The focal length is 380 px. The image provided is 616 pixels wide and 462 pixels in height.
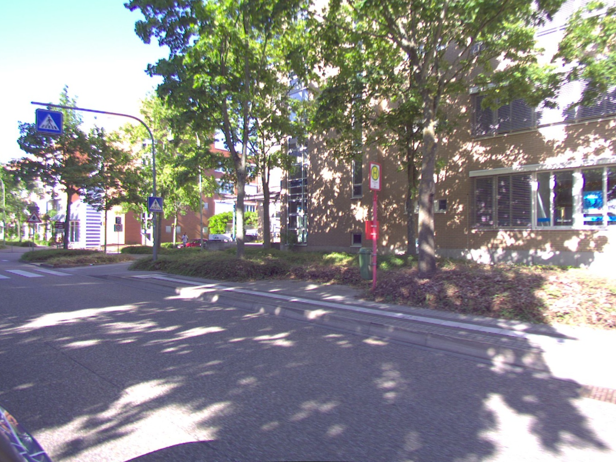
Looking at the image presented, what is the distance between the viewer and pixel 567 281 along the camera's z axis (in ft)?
21.6

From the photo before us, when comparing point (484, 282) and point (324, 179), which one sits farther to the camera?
point (324, 179)

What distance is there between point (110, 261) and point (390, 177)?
15137mm

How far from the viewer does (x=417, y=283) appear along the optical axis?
314 inches

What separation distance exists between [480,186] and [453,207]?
1.47 metres

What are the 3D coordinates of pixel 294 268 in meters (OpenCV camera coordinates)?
(-0.44, 1.18, 12.28)

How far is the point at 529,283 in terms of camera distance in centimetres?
684

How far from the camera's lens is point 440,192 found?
18.3 meters

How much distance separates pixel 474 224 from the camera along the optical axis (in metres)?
17.3

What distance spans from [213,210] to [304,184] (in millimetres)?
40005

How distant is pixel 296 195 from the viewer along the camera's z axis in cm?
2572

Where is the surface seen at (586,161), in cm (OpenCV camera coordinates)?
(1047, -254, 1437)

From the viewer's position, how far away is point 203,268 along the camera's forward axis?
42.4ft

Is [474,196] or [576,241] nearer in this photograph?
[576,241]

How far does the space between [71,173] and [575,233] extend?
2619 cm

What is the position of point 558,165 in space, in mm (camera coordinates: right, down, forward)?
(9811, -2502, 14961)

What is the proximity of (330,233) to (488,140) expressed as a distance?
30.8ft

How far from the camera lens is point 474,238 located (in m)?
17.2

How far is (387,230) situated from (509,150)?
22.1ft

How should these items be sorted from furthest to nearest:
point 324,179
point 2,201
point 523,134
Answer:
1. point 2,201
2. point 324,179
3. point 523,134

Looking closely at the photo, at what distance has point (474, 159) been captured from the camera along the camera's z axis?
1725 centimetres

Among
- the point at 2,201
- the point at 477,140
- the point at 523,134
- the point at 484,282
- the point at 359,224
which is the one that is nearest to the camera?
the point at 484,282
